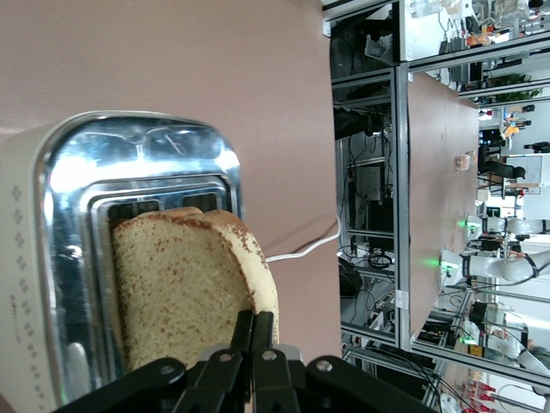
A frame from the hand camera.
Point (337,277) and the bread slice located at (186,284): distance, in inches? The distance is about 26.5in.
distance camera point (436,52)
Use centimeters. Close to 156.3cm.
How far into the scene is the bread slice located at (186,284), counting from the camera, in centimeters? It's roughly 17.5cm from the lens.
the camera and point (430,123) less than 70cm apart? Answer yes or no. no
